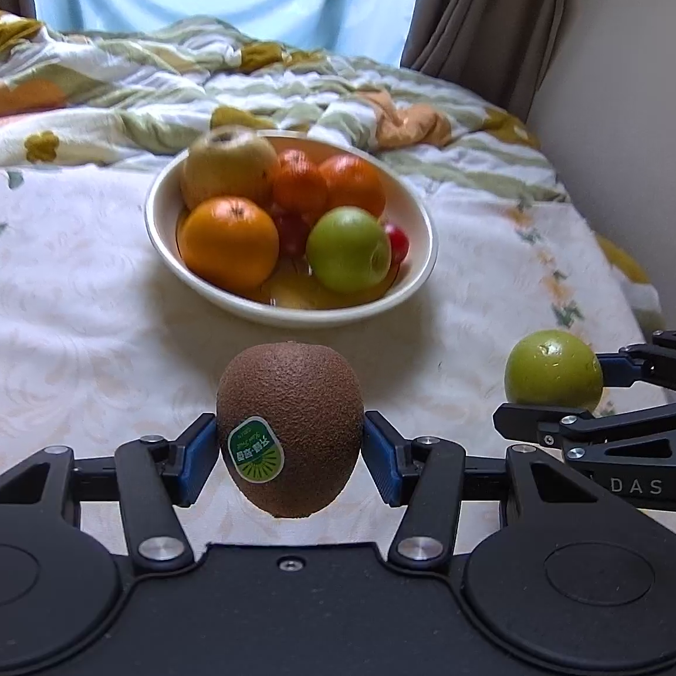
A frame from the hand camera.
Which way does the green apple @ column 348, row 249 slide in the picture if it's pulled toward the pale yellowish fruit @ column 226, row 169, left or right?
(a) left
(b) right
(a)
If someone behind the camera can't find the pale yellowish fruit @ column 226, row 169, should I say check to the right or left of the green apple @ column 348, row 249?
(a) right
(b) left
(b)
Which has less clearance from the photo's bottom edge, the pale yellowish fruit @ column 226, row 169 or the kiwi @ column 289, row 430?
(a) the pale yellowish fruit
(b) the kiwi
(b)
If the camera were focused on the kiwi @ column 289, row 430, would switching to the pale yellowish fruit @ column 226, row 169 mean focusing farther away?
(a) no
(b) yes
(b)
